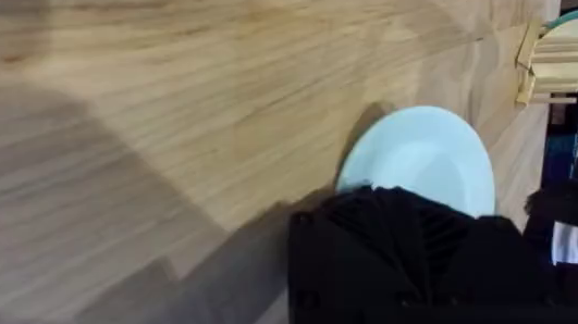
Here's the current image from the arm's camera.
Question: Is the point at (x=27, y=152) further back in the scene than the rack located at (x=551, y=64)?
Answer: no

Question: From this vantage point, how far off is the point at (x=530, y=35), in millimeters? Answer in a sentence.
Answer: Seen from the camera, the point at (x=530, y=35) lies at a depth of 590 mm.

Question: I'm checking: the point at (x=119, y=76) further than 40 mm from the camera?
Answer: yes

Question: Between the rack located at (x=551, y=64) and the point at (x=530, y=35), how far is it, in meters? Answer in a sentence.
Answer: The distance of the point at (x=530, y=35) from the rack located at (x=551, y=64) is about 0.057 m.

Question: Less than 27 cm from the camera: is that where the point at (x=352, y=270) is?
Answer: yes

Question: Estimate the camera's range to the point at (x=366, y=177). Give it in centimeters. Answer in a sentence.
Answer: The depth of the point at (x=366, y=177) is 21.1 cm.

